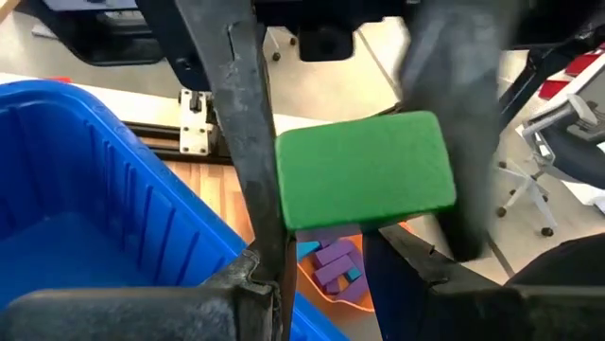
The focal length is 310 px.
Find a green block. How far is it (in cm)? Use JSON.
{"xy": [389, 188], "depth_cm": 5.3}
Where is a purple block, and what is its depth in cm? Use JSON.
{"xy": [324, 275], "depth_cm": 51.0}
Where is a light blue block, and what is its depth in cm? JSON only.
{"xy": [354, 274], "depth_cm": 53.3}
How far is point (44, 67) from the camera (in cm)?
163.6
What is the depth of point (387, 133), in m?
0.061
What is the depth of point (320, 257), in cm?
52.6
